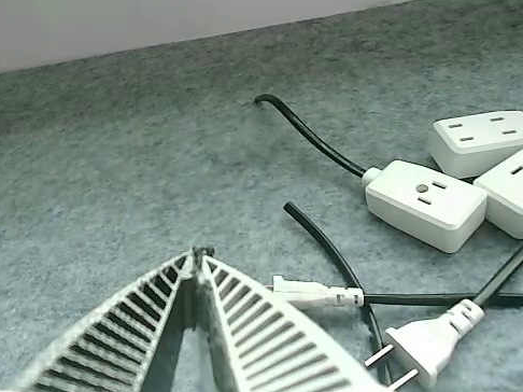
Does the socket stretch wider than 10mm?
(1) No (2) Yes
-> 2
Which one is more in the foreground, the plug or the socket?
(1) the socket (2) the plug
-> 2
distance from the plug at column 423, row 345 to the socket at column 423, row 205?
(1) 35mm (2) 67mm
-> 2
